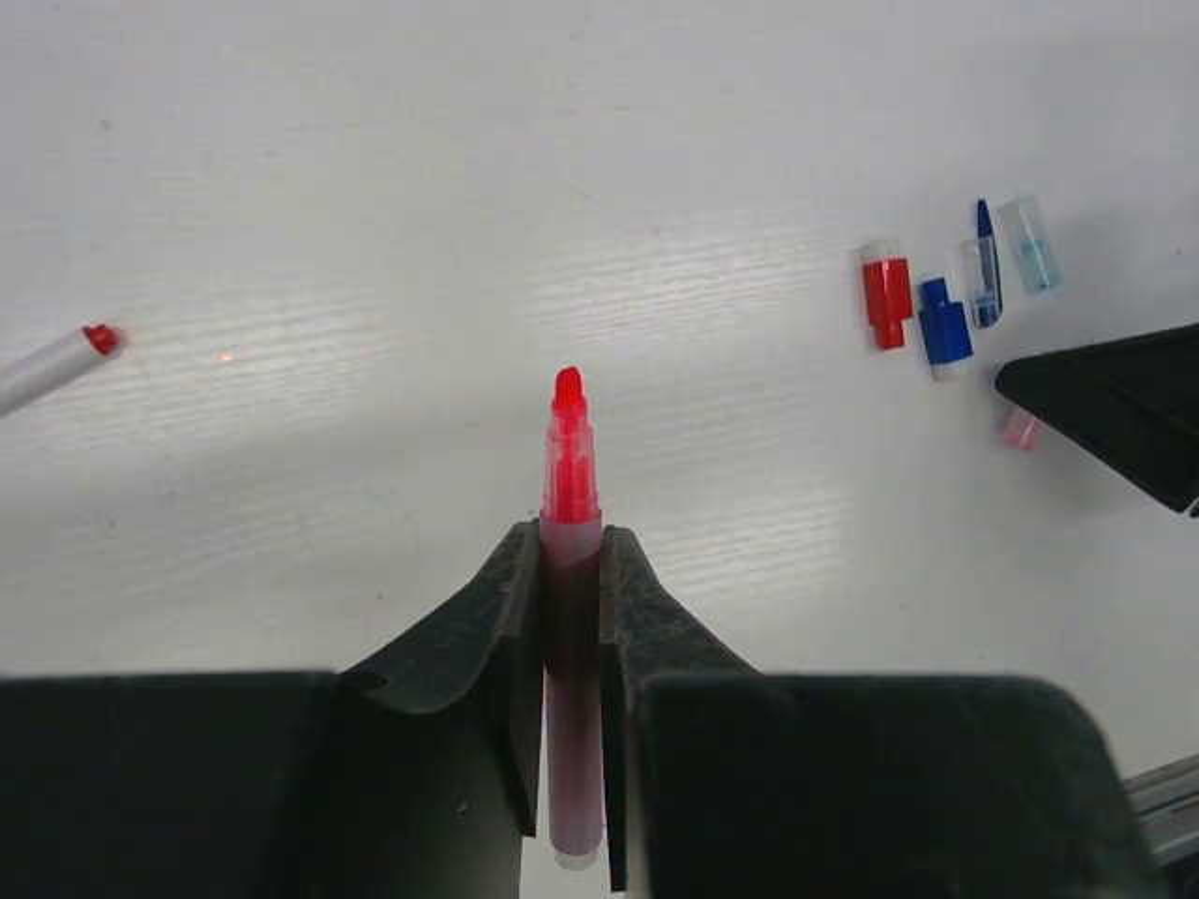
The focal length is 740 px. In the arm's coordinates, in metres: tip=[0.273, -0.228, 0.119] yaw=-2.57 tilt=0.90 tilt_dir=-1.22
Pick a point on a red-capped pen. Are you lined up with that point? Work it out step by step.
Red-capped pen: pixel (572, 529)
Spot straight below the gripper: (506, 501)
Offset right in the image ≈ -0.006 m, ignoring height (the point only appears right of the landing spot because of the viewpoint)
Offset up in the image ≈ 0.005 m, ignoring height (the point only appears below the landing spot because of the viewpoint)
Image right, in the arm's axes = (cos(yaw), sin(yaw)) = (cos(-2.57), sin(-2.57)) = (-0.841, -0.541)
Image up, in the arm's axes = (-sin(yaw), cos(yaw)) = (0.541, -0.841)
Move = offset right · image right + offset up · image up = -0.006 · (-0.841, -0.541) + 0.005 · (0.541, -0.841) = (0.008, -0.001) m
Goal = tip + move = (0.273, -0.228) + (0.008, -0.001) = (0.281, -0.229) m
Distance to move = √(0.008² + (-0.001)²) = 0.008 m
Lined up (within 0.02 m)? 0.008 < 0.02, so yes
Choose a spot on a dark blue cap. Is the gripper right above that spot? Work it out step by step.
Dark blue cap: pixel (943, 317)
Spot straight below the gripper: (506, 501)
Offset right in the image ≈ 0.168 m
Offset up in the image ≈ 0.068 m
Image right, in the arm's axes = (cos(yaw), sin(yaw)) = (cos(-2.57), sin(-2.57)) = (-0.841, -0.541)
Image up, in the arm's axes = (-sin(yaw), cos(yaw)) = (0.541, -0.841)
Move = offset right · image right + offset up · image up = 0.168 · (-0.841, -0.541) + 0.068 · (0.541, -0.841) = (-0.104, -0.148) m
Goal = tip + move = (0.273, -0.228) + (-0.104, -0.148) = (0.169, -0.376) m
Distance to move = √((-0.104)² + (-0.148)²) = 0.181 m
Lined up (within 0.02 m)? 0.181 ≥ 0.02, so no
